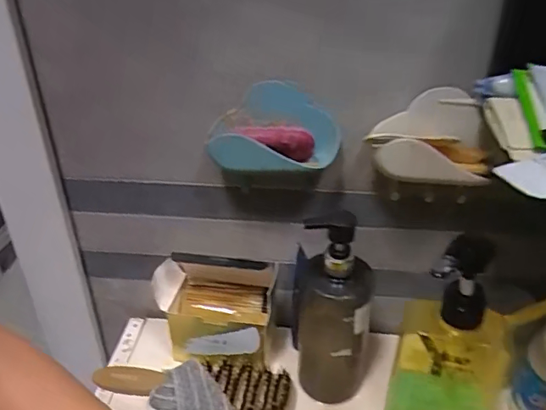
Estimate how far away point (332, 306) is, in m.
0.434
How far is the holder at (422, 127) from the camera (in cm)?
43.5
